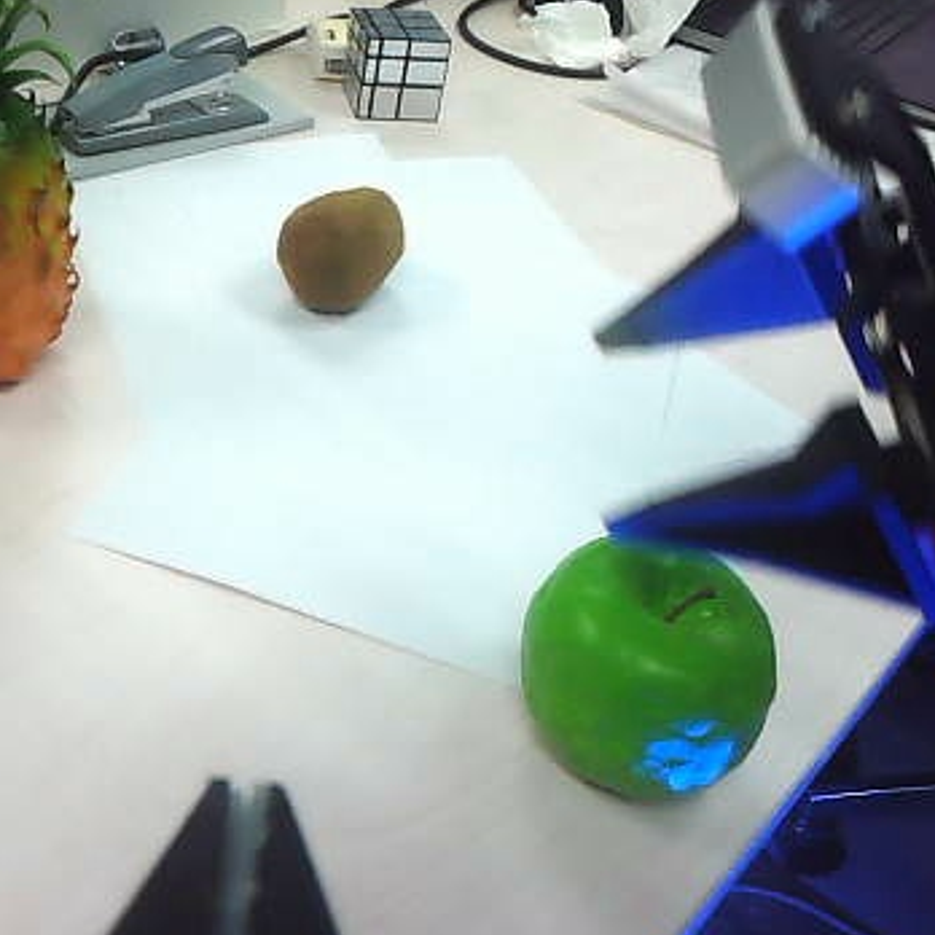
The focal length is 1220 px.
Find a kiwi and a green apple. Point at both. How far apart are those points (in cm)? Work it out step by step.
Kiwi: pixel (337, 251), depth ≈ 58.5 cm
Green apple: pixel (648, 654), depth ≈ 36.4 cm
Difference across the image ≈ 16.4 cm
Depth difference = 58.5 - 36.4 = 22.1 cm
Distance = √(difference across the image² + depth difference²) = √(16.4² + 22.1²) = 27.5 cm
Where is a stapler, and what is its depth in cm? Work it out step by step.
Position in the image: (175, 95)
Opposite edges: (146, 56), (165, 140)
Apparent span = √((165 - 146)² + (140 - 56)²) = 86 px
True span ≈ 5.1 cm
Distance = focal length · true span / apparent span = 1220 · 5.1 / 86 = 72.3 cm
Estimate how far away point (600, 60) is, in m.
0.943
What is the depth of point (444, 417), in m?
0.554
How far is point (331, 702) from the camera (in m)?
0.414
